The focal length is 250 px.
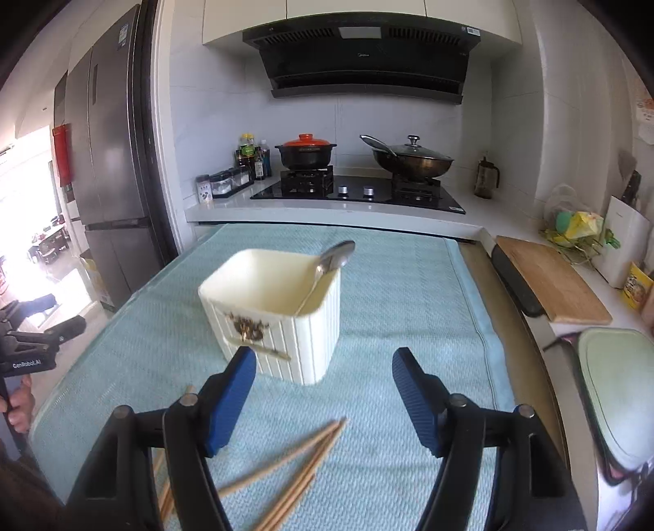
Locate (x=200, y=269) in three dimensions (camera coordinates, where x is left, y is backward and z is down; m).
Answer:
(0.307, -0.579, -0.033)

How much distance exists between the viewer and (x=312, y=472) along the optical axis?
21.6cm

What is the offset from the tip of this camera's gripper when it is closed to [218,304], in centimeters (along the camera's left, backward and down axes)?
(12.1, -14.2, -1.2)

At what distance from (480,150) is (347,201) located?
0.82m

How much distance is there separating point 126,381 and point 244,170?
101.0 centimetres

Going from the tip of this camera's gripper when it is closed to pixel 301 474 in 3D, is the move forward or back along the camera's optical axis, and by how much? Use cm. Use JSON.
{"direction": "forward", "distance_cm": 8.4}

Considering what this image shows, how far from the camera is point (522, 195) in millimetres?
672

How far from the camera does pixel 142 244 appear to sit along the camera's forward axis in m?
0.92

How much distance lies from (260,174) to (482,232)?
3.408 feet

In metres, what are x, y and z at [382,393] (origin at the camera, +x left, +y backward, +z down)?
(-0.079, -0.304, 0.147)

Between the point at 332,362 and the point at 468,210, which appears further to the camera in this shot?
the point at 468,210

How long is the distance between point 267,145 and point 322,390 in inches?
49.61

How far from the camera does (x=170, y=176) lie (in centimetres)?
72.0

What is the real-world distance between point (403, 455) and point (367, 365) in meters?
0.14

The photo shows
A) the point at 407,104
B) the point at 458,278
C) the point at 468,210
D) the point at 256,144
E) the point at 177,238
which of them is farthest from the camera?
the point at 256,144

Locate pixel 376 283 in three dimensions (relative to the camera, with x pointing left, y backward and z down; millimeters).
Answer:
(-110, -513, 1)

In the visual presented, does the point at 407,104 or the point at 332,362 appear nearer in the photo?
the point at 332,362

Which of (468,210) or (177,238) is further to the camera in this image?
(177,238)

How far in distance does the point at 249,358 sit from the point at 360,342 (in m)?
0.29

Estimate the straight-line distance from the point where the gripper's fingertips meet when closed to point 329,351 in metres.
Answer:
0.22

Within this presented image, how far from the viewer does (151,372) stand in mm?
322

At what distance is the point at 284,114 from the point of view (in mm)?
1076

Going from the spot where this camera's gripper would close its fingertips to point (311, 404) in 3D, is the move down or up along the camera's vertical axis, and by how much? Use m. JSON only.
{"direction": "down", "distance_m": 0.119}

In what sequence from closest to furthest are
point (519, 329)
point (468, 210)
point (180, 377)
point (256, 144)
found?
point (180, 377) < point (519, 329) < point (468, 210) < point (256, 144)

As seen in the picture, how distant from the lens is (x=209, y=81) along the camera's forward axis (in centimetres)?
74.4

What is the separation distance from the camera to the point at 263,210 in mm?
772

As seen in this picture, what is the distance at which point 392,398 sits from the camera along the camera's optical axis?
29.6 centimetres
